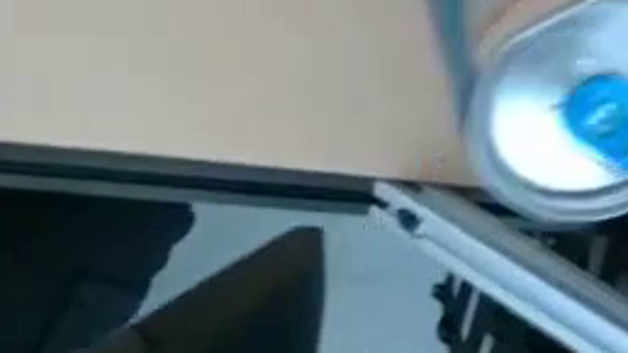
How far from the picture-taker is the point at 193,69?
0.896 ft

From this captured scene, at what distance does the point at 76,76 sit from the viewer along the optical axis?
0.276m

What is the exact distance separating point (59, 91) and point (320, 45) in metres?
0.088

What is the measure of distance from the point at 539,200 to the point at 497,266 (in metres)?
0.114

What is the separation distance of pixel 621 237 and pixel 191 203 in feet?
0.518

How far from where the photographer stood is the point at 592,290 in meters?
0.251

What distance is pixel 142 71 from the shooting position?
274 mm

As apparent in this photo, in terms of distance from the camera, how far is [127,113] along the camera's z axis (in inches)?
11.10

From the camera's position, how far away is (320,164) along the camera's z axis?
11.18 inches

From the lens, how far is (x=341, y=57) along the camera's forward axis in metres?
0.266

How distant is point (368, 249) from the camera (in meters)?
0.292

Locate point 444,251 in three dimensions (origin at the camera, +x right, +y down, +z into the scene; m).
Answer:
(0.047, 0.027, 0.280)

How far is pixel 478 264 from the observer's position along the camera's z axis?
26.8 centimetres

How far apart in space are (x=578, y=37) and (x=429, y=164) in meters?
0.145

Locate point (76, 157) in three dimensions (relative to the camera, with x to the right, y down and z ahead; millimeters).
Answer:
(-79, -7, 286)

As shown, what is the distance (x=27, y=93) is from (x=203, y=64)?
2.31 inches

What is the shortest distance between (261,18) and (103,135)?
0.227 feet

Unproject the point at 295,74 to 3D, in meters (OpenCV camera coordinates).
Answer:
(-0.005, -0.035, 0.271)
